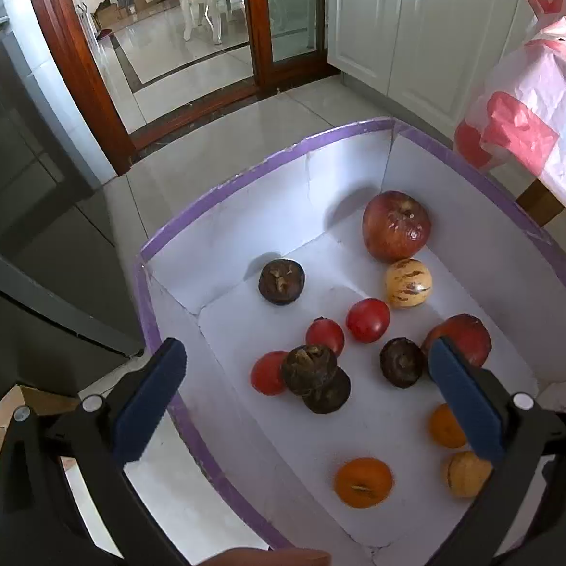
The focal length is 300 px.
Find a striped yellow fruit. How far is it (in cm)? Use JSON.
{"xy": [407, 278], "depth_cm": 23.5}
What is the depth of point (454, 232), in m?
0.251
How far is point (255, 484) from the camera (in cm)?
13.3
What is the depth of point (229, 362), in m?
0.243
